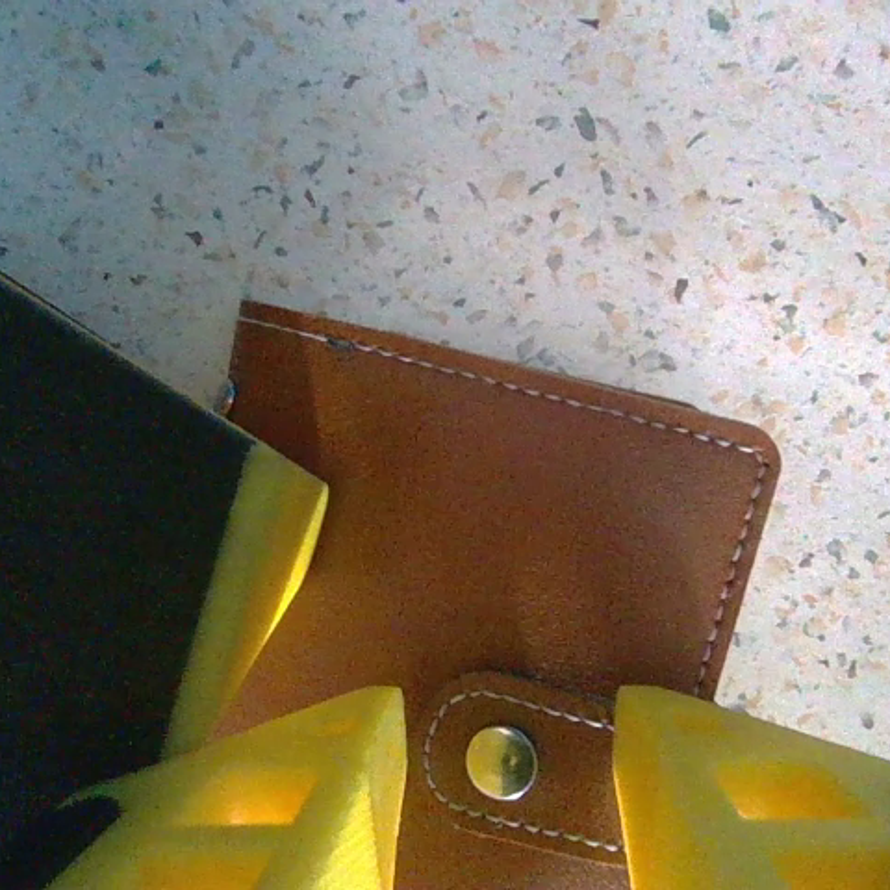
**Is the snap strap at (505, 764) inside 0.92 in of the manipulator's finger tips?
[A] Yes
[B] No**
A

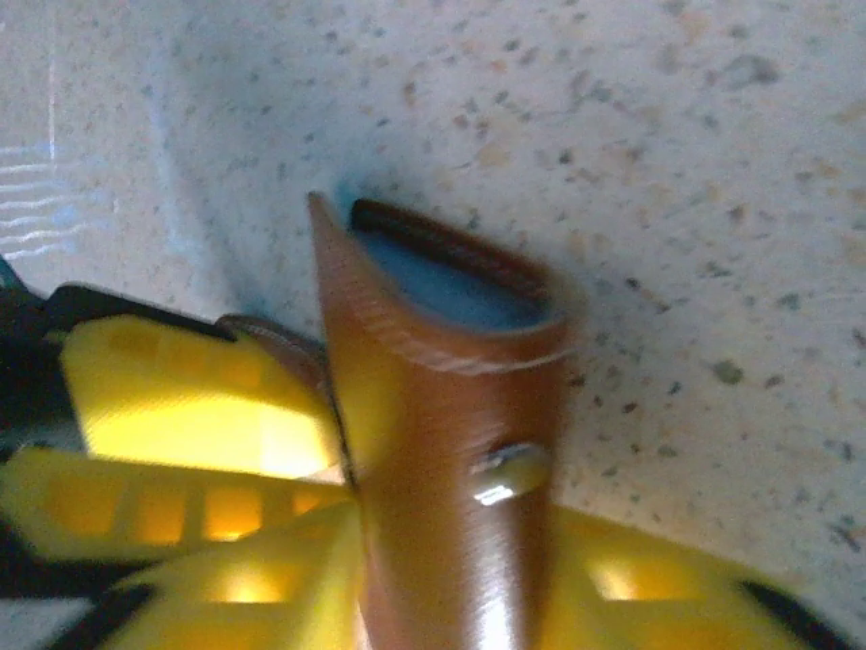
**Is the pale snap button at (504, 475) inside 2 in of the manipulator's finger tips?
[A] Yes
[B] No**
A

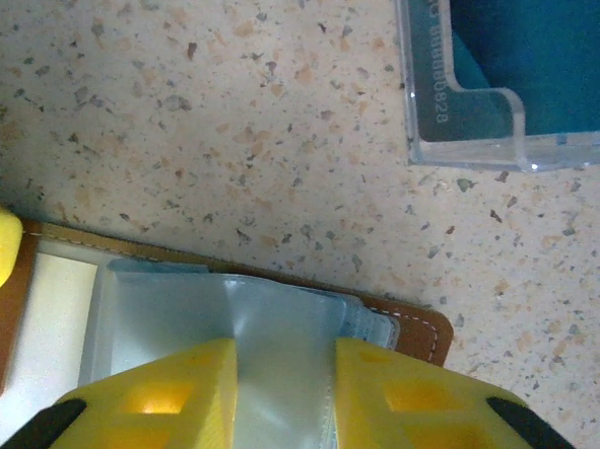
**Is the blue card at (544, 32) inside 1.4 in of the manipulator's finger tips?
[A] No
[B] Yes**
A

